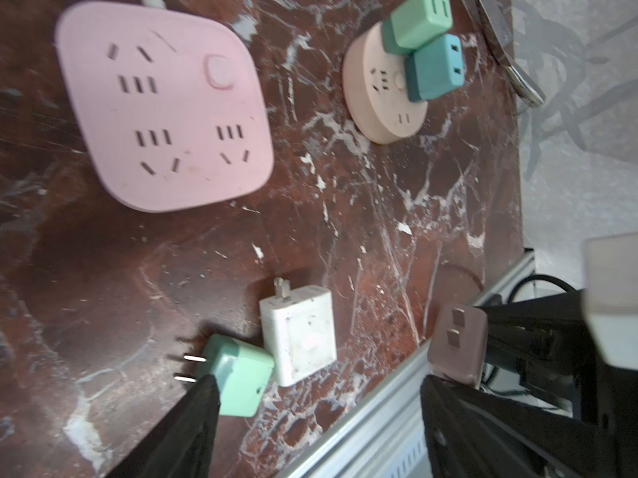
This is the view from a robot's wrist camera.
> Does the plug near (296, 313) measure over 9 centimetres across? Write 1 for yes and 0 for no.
0
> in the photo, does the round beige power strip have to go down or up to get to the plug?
down
